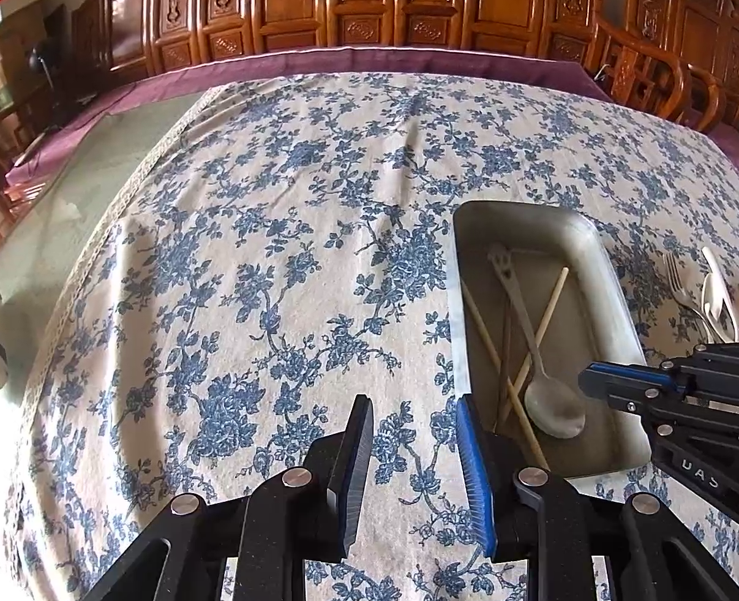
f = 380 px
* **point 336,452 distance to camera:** 0.094 metres
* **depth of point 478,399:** 0.240 metres
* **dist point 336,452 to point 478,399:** 0.169 metres
